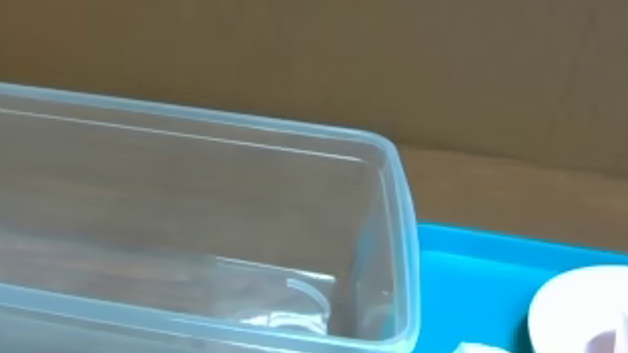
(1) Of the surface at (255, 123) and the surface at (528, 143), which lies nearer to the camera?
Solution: The surface at (255, 123).
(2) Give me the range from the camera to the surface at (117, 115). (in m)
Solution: About 0.375 m from the camera.
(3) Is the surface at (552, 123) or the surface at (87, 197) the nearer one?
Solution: The surface at (87, 197), I think.
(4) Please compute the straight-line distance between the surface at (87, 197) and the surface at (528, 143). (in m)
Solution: Roughly 0.400 m in a straight line.
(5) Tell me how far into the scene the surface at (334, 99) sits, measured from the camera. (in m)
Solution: It's 0.617 m away.
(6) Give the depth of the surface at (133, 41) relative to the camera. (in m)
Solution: Its depth is about 0.611 m.
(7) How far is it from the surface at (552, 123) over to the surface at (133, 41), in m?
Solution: They're about 0.389 m apart.
